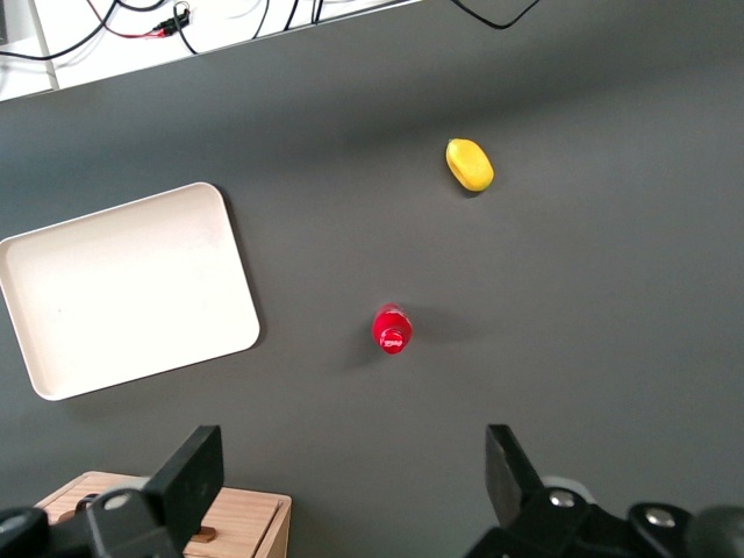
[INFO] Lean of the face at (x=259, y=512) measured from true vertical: 1 degree
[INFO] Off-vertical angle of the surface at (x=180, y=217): 90 degrees
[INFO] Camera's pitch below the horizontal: 88 degrees
